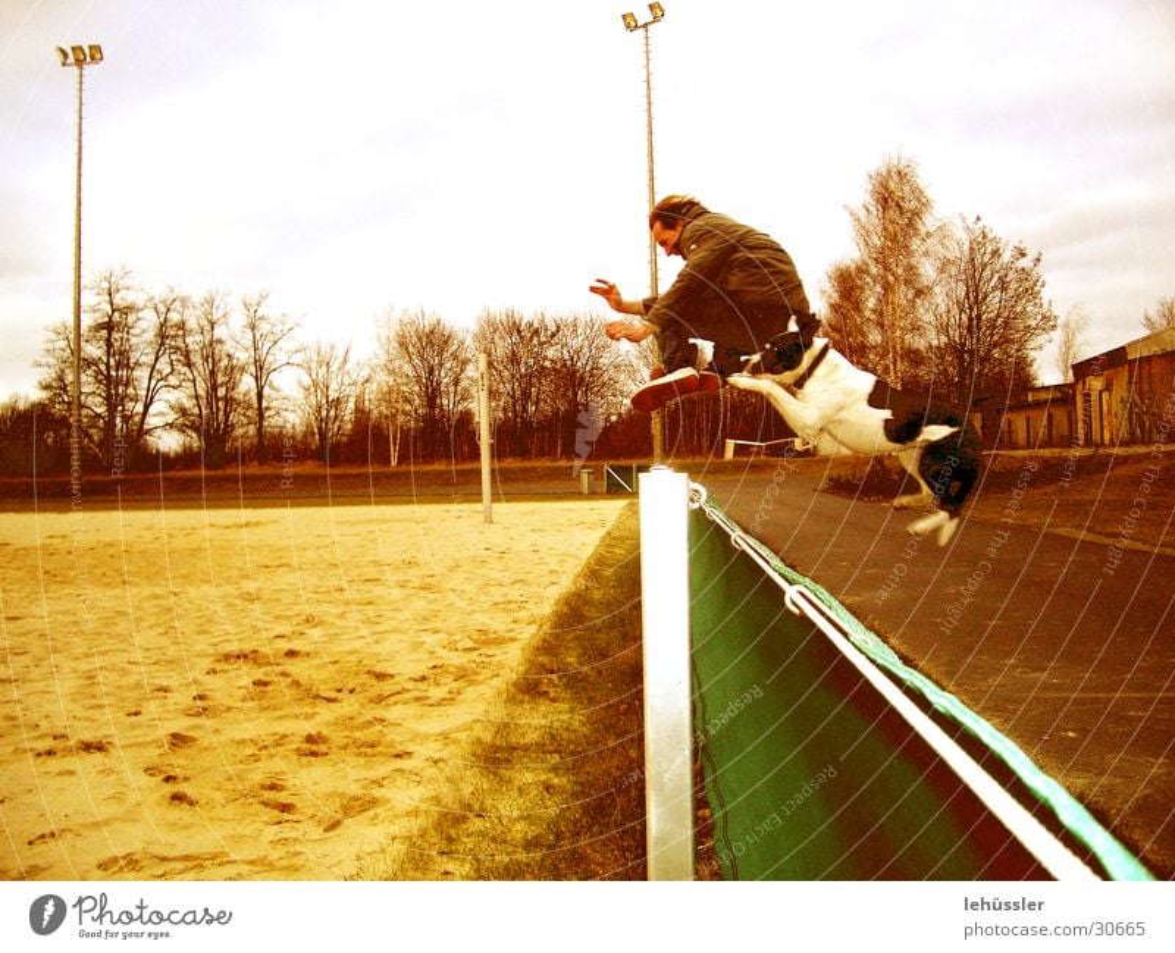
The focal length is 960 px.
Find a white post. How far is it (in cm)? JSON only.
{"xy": [666, 676], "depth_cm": 257.4}
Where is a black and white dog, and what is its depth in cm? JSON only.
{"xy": [868, 420], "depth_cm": 276.6}
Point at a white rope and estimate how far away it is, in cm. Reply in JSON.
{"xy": [927, 727], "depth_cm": 210.1}
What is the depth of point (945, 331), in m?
2.88
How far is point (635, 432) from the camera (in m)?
3.18
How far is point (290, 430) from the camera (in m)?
3.47
